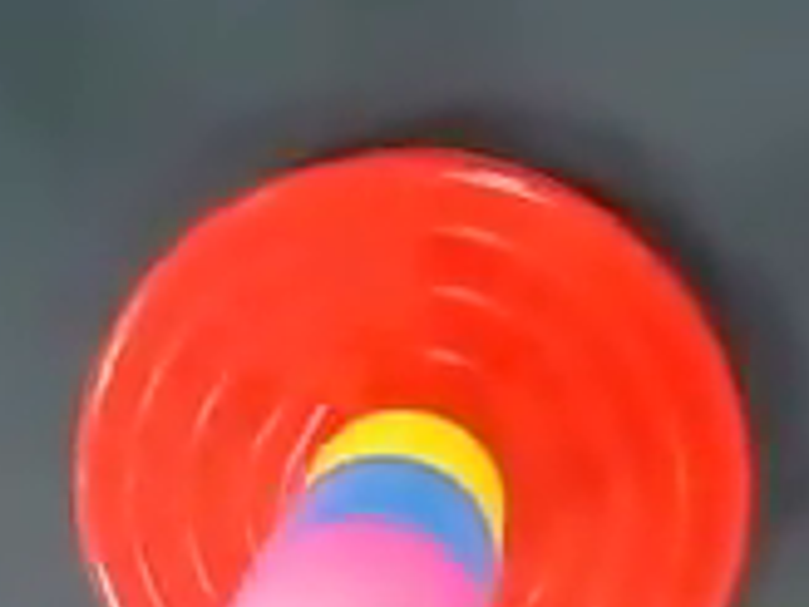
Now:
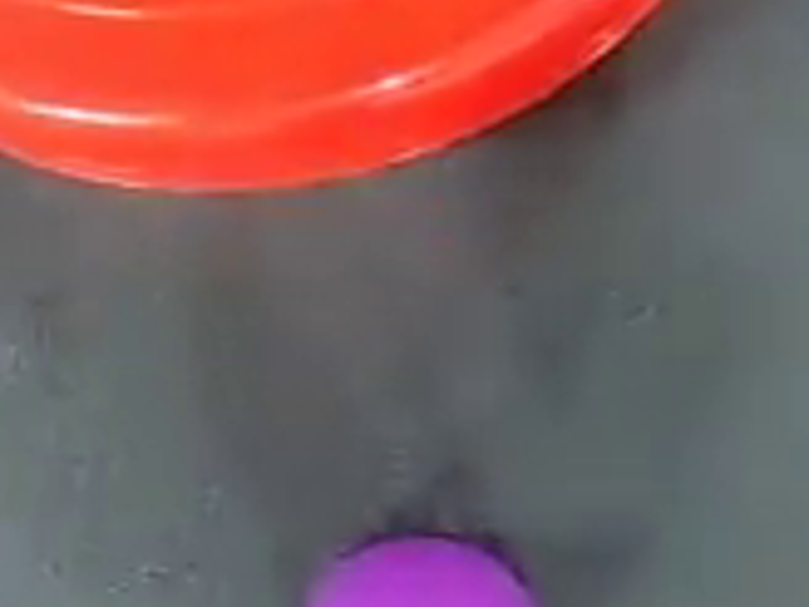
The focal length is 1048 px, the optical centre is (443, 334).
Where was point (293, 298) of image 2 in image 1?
out of view
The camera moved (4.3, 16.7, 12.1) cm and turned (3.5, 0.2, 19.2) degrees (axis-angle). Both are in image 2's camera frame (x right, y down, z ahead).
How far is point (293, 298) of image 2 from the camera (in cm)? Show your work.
In image 1: out of view, so can't triangulate
Estimated depth ≈ 14.8 cm
